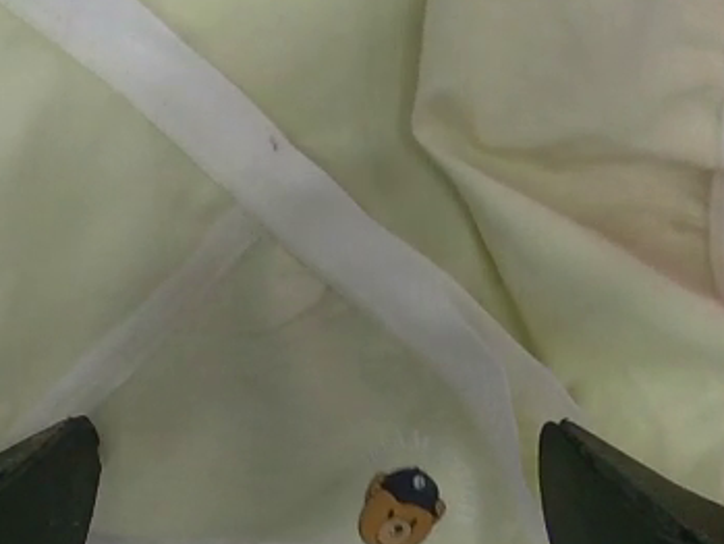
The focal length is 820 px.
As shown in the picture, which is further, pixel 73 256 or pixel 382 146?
pixel 382 146

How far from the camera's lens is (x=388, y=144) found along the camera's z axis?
176mm

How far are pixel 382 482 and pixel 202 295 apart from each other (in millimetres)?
62

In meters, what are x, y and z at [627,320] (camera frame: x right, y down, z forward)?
(0.054, 0.010, 0.166)

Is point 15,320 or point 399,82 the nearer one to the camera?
point 15,320

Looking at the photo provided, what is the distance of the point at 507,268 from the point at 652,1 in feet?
0.183

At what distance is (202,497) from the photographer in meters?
0.177

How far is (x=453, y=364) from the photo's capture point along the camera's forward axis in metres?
0.181

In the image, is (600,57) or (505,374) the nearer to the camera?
(600,57)

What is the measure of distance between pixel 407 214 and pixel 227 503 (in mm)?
76

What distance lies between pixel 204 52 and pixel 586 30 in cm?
7.2

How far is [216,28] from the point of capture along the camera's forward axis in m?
0.163

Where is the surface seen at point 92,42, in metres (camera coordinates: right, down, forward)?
(-0.051, -0.043, 0.157)

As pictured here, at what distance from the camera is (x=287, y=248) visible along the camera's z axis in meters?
0.166

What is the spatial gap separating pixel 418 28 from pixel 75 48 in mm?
68

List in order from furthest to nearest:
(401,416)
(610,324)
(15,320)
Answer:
(401,416), (610,324), (15,320)

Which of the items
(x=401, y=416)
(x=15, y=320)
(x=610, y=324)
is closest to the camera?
(x=15, y=320)

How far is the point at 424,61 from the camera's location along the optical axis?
0.521 feet

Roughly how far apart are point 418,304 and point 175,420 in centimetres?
5.7

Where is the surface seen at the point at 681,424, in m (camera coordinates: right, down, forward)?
(0.069, 0.033, 0.175)

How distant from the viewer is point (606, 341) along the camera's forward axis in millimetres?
171

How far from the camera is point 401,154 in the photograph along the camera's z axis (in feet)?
0.579

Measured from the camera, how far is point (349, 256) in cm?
17.2
